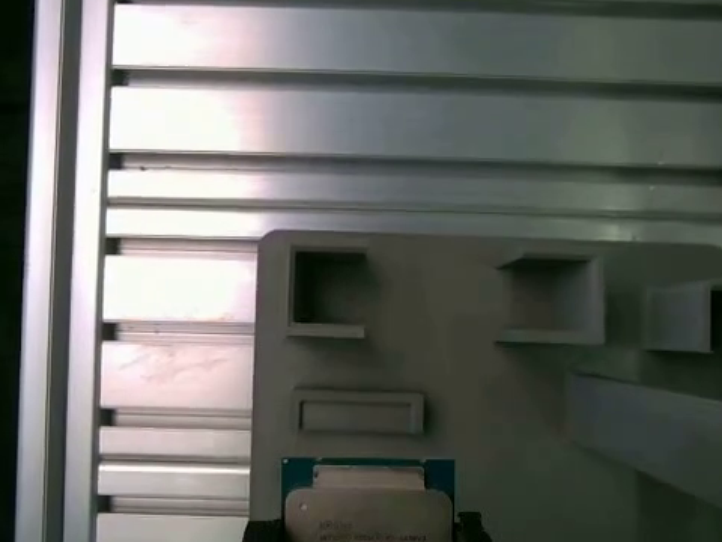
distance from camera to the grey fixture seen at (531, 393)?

About 27.1 centimeters.

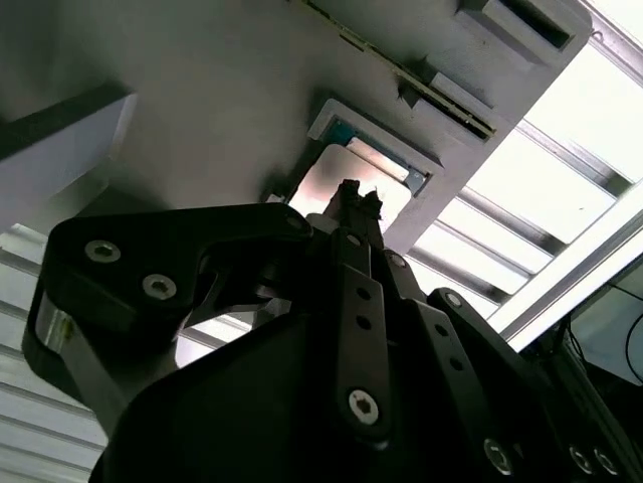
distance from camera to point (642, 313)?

About 114.9 centimeters.

